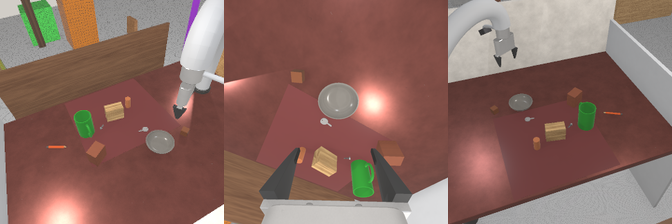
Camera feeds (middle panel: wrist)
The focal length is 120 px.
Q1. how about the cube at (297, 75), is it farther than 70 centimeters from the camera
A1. no

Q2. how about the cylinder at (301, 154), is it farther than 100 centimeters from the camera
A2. no

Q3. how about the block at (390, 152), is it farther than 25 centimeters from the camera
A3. yes

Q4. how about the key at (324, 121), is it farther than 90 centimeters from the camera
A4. no

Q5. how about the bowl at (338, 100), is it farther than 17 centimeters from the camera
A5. yes

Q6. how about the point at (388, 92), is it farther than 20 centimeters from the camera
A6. yes

